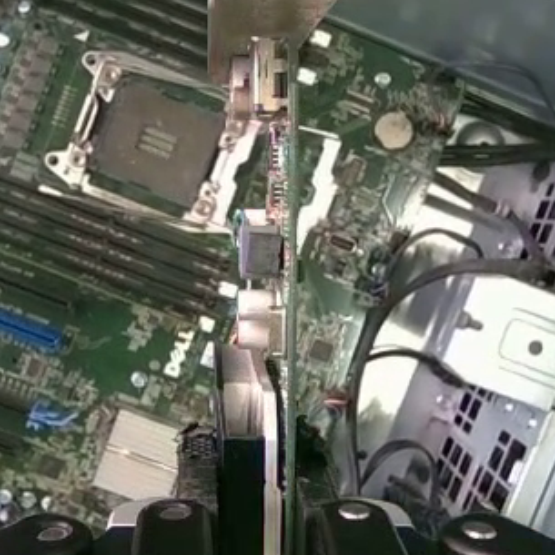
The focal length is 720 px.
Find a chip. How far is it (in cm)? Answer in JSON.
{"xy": [155, 146], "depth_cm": 37.4}
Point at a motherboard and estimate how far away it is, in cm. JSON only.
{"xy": [10, 115], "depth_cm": 37.2}
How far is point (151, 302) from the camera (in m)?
0.373
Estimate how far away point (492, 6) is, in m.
0.265
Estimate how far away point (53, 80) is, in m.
0.372
